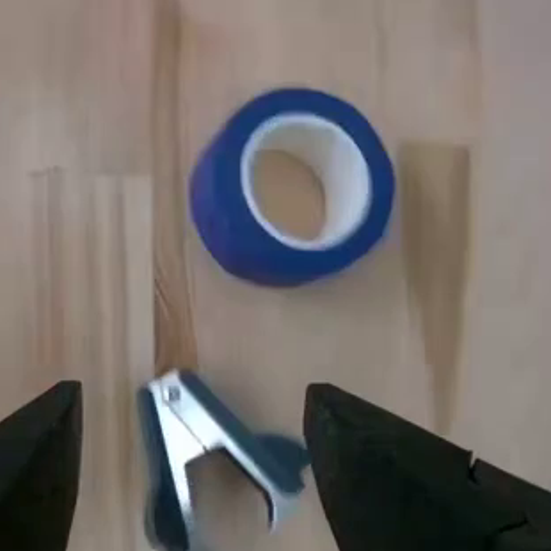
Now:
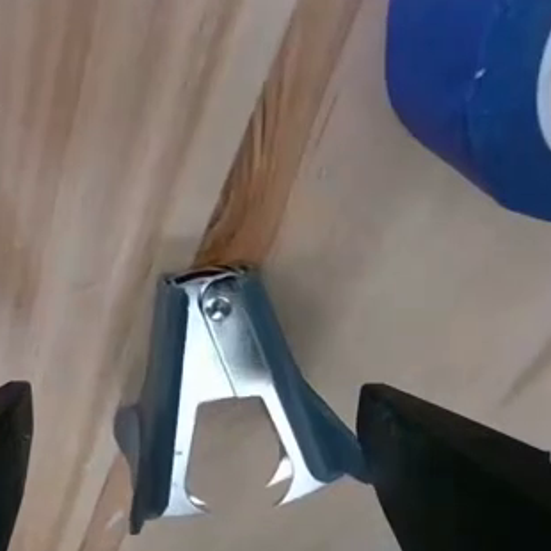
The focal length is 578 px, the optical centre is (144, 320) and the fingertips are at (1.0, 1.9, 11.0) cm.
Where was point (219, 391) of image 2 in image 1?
[195, 452]
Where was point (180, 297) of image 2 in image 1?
[147, 394]
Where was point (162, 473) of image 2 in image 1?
[174, 517]
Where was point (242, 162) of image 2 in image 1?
[159, 316]
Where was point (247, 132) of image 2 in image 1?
[155, 301]
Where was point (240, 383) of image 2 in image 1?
[206, 440]
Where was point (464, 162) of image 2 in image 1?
[263, 275]
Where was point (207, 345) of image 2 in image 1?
[176, 422]
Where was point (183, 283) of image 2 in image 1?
[147, 385]
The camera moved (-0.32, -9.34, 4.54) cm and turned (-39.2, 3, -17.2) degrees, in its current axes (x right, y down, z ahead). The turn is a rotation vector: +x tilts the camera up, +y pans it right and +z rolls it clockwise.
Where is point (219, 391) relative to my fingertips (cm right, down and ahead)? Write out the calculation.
Match in image 1: (195, 452)
Lens distortion: small
With the camera's turn undone = (195, 452) rotated by (39.2, -3, 17.2) degrees = (187, 47)
Shift in y = 47 - 391 = -344 px
Pixels from centre = 47 - 320 = -273 px
Depth = (focal length * move down - pixels from centre * move ahead) / shift = (578 * (-9.34) - (-273) * 4.54) / (-344) = (-5398.52 - (-1239.42)) / (-344) = -4159.1 / (-344) = 12.1 cm
Right of the camera = (x - centre x) * depth / focal length = (219 - 144) * 12.1 / 578 = 1.6 cm
Down from the camera = (y - centre y) * depth / focal length = (391 - 320) * 12.1 / 578 = 1.5 cm
Offset = (right, down, depth) - fingertips = (1.6, 1.5, 12.1) - (1.0, 1.9, 11.0) = (0.6, -0.4, 1.1) cm
Between the fingers? maybe
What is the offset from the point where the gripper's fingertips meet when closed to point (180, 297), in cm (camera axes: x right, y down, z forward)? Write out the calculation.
Match in image 1: (147, 394)
Lens distortion: small
With the camera's turn undone = (147, 394) rotated by (39.2, -3, 17.2) degrees = (156, -41)
Shift in y = -41 - 297 = -338 px
Pixels from centre = -41 - 320 = -361 px
Depth = (focal length * move down - pixels from centre * move ahead) / shift = (578 * (-9.34) - (-361) * 4.54) / (-338) = (-5398.52 - (-1638.94)) / (-338) = -3759.58 / (-338) = 11.1 cm
Right of the camera = (x - centre x) * depth / focal length = (180 - 144) * 11.1 / 578 = 0.7 cm
Down from the camera = (y - centre y) * depth / focal length = (297 - 320) * 11.1 / 578 = -0.4 cm
Offset = (right, down, depth) - fingertips = (0.7, -0.4, 11.1) - (1.0, 1.9, 11.0) = (-0.3, -2.3, 0.1) cm
Between the fingers? no
